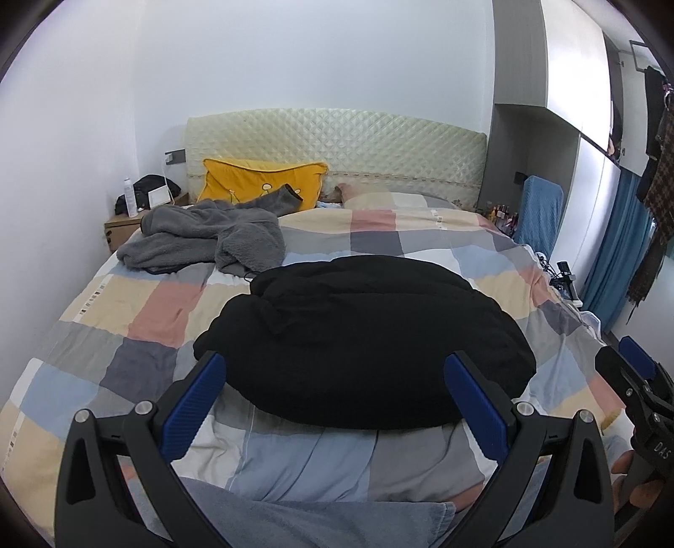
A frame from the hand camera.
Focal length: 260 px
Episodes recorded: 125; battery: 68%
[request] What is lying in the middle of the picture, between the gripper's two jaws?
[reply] It is a large, puffy bundle of black fabric.
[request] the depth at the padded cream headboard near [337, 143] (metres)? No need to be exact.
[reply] 1.23 metres
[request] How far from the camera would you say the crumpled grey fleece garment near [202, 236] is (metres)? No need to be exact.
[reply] 0.76 metres
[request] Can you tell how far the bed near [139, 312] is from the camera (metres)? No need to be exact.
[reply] 0.53 metres
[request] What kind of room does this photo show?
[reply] It shows a bedroom.
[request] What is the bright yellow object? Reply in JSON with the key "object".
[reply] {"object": "pillow"}
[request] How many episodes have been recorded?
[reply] 125 episodes have been recorded.
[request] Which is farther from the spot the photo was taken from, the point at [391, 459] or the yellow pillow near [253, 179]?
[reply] The yellow pillow near [253, 179]
